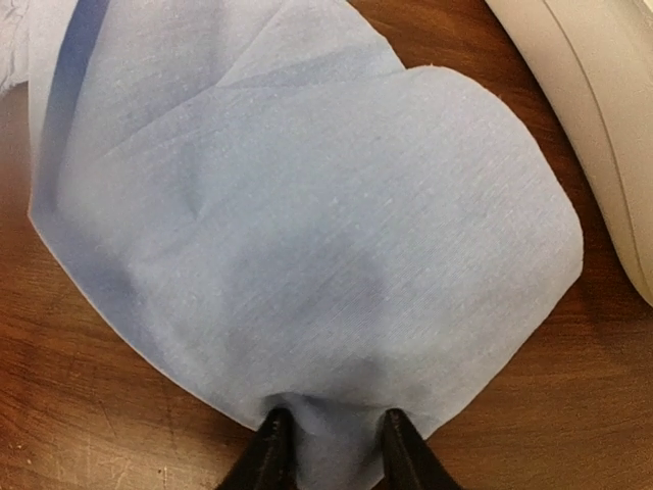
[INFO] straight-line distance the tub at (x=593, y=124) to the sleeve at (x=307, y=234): 105 mm
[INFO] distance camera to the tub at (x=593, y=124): 91 mm
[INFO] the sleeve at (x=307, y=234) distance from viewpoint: 100 mm
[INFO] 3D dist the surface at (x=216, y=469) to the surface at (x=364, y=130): 119 mm
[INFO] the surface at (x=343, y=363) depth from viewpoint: 94 mm
